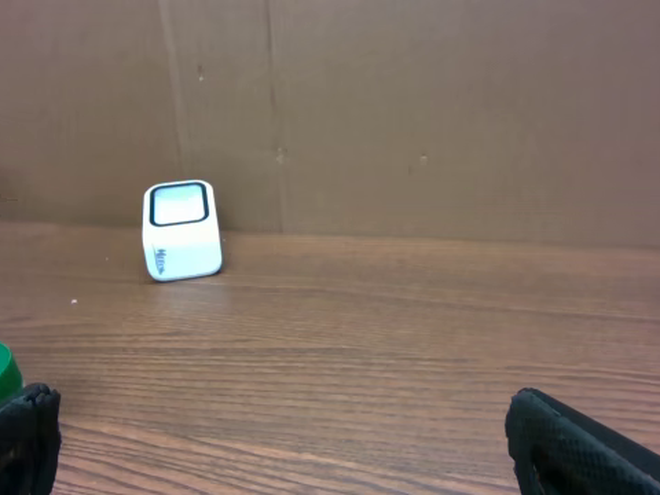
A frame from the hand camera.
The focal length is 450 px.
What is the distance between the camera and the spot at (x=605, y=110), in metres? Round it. The spot at (x=605, y=110) sits about 0.53 m away.
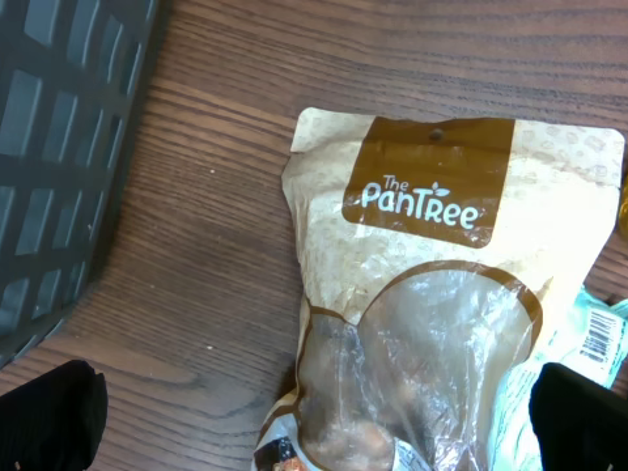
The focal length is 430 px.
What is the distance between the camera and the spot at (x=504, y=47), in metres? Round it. The spot at (x=504, y=47) sits about 0.24 m away.
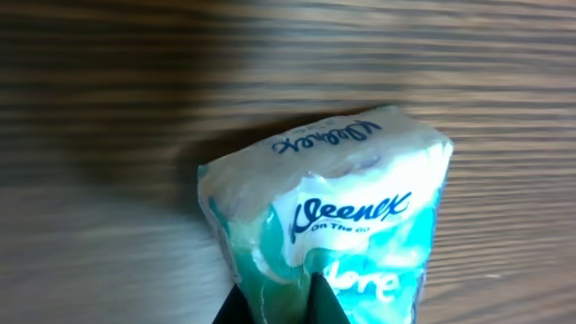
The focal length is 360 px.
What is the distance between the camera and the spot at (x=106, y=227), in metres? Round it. The spot at (x=106, y=227) sits about 0.09 m away.
